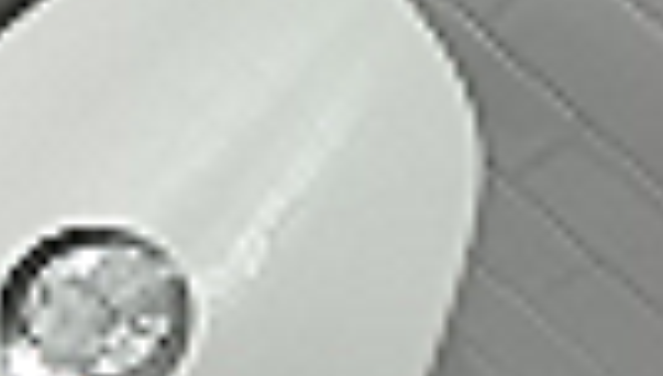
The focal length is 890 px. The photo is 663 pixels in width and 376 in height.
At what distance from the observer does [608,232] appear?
1.712 ft

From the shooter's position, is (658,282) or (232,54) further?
(658,282)

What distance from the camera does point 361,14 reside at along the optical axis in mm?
398

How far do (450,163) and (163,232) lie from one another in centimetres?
13.0

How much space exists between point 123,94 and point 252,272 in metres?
0.079

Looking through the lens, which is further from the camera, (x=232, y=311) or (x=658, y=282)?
(x=658, y=282)

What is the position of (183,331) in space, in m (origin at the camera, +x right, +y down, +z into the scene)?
(-0.046, 0.045, 0.299)

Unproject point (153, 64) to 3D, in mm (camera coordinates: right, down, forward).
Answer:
(-65, -46, 339)

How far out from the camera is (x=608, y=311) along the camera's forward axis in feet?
1.862

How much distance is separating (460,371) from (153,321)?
1.459 feet

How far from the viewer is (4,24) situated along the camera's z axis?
1.199 ft

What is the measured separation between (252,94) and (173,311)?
0.093 m

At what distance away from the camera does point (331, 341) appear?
320 millimetres

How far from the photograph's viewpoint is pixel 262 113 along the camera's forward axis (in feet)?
1.140

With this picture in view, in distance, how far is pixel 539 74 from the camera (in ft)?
1.550

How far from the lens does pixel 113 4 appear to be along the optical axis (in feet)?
1.132

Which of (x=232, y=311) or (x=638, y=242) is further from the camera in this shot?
(x=638, y=242)

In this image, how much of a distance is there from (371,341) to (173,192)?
0.087 meters

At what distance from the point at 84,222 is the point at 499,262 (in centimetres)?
34.9

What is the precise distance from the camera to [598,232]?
52.6 cm

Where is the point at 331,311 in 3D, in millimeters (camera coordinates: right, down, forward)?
(1, 44, 324)
